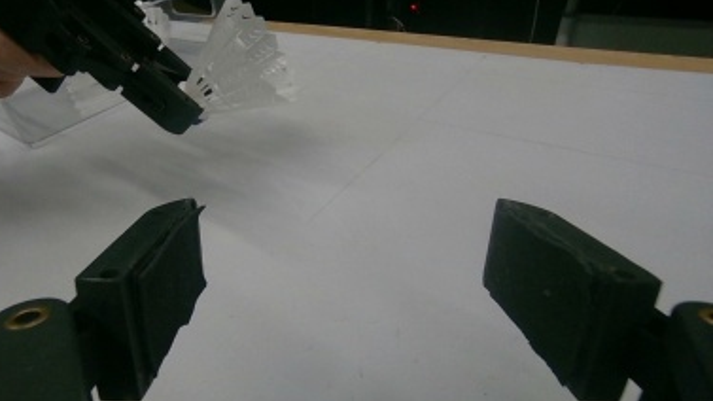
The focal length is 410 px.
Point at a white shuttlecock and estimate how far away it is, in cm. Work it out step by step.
Pixel: (241, 76)
Edges: (204, 45), (293, 91)
Size in pixels = sqrt((293 - 204)**2 + (91 - 45)**2) = 100 px
True size ~ 5.2 cm
Distance from the camera = focal length * true size / size in pixels = 410 * 5.2 / 100 = 21.3 cm
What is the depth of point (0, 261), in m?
0.227
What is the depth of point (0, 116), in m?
0.340
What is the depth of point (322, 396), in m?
0.146
